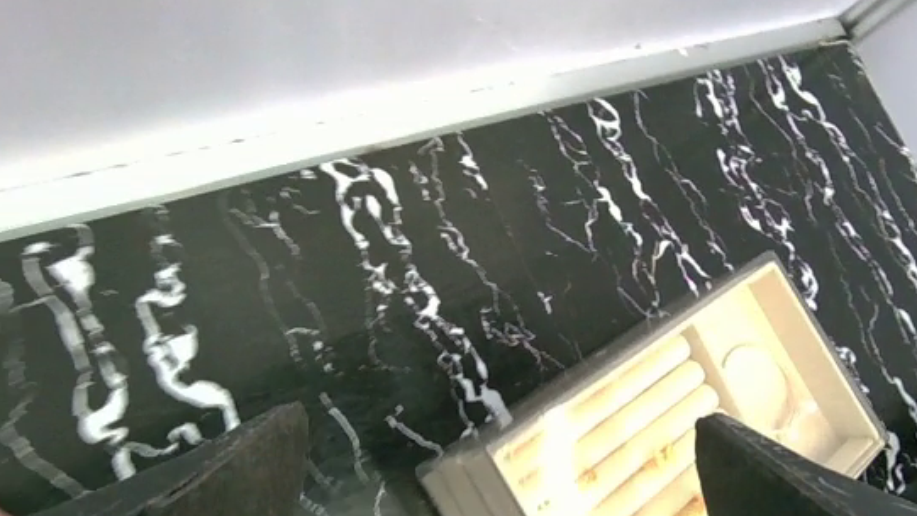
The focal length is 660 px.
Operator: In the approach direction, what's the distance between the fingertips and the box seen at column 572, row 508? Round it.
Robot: around 6 cm
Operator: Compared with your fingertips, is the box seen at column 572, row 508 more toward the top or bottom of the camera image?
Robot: bottom
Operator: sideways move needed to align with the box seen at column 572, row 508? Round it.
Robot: right 3 cm
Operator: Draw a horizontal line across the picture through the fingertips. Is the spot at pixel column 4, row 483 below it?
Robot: yes
